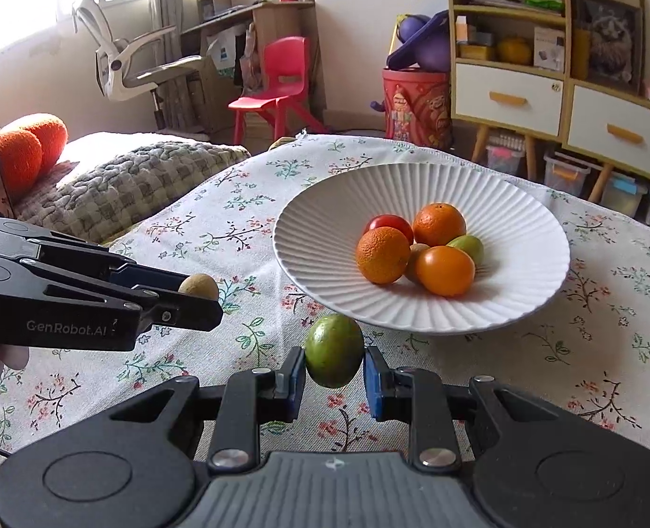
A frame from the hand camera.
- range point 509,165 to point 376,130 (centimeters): 69
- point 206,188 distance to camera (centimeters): 40
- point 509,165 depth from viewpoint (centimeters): 106
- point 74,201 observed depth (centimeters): 35
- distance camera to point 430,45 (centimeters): 99
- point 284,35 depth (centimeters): 145
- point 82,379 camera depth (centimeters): 19
